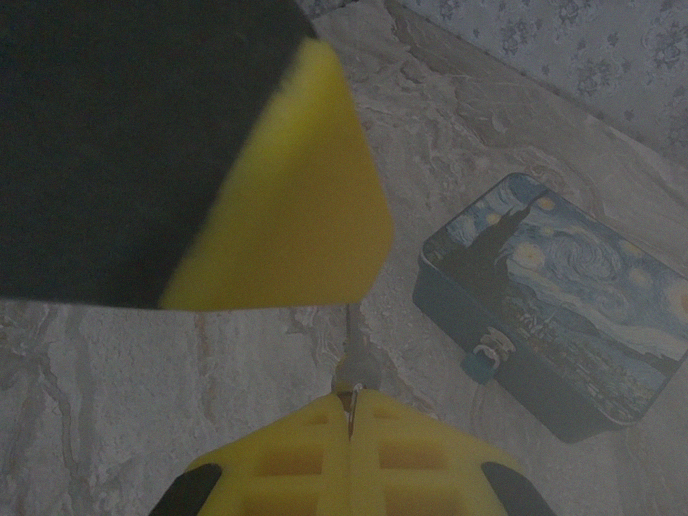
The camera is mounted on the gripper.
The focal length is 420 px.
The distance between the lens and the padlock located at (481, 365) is 316 mm.
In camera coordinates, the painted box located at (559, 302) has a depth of 287 mm.
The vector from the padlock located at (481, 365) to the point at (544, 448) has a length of 75 mm.
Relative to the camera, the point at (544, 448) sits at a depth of 305 mm.
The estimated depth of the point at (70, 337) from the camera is 358 mm.
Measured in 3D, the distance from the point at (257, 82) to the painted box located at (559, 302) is 293 mm.
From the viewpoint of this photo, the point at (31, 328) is 363 mm away.
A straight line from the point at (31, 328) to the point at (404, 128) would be 428 mm long.
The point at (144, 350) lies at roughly 351 mm from the camera.
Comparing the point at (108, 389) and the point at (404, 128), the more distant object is the point at (404, 128).
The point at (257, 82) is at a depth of 44 mm.
